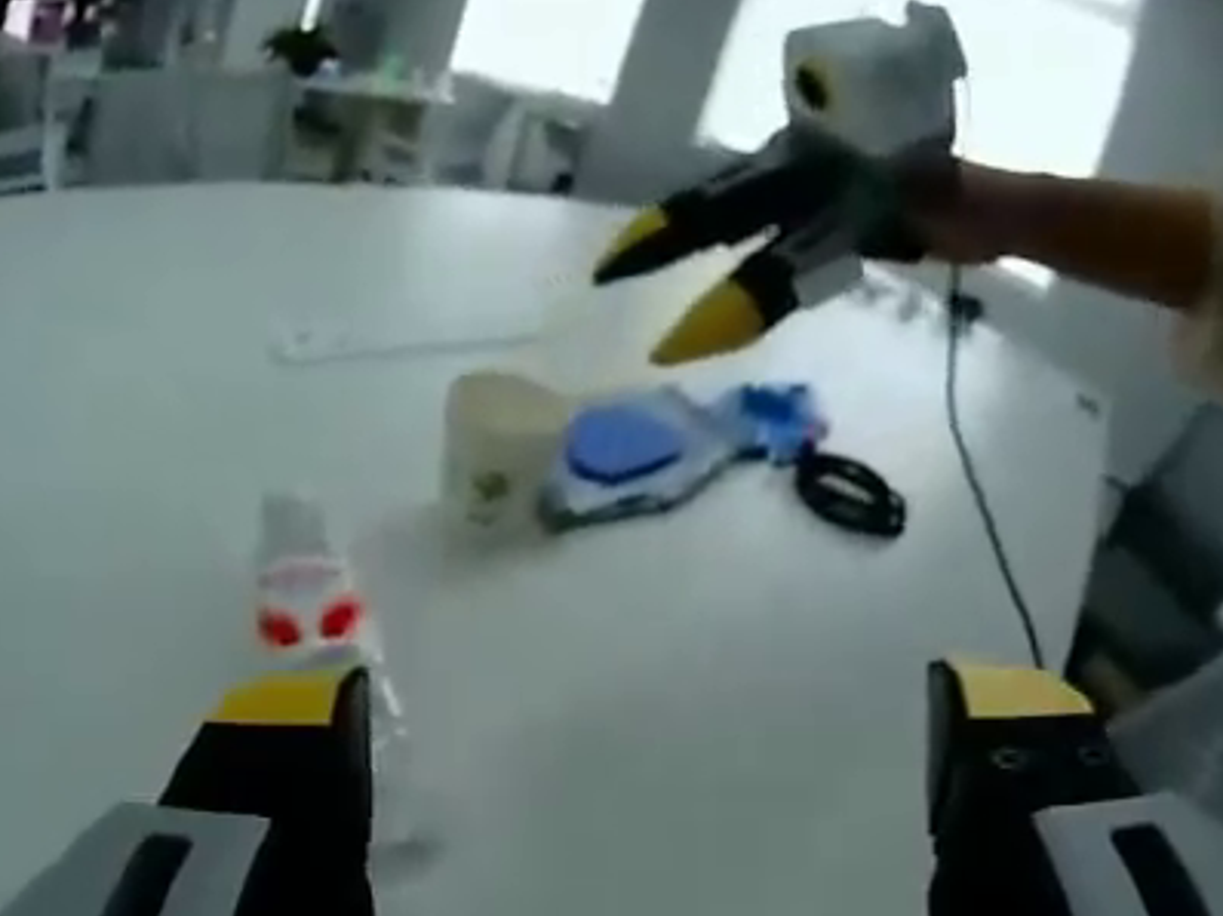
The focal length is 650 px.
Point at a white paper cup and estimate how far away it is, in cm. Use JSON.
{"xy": [502, 419], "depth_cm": 34.2}
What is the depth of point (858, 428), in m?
0.706
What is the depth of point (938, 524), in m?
0.560
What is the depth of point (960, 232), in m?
0.286
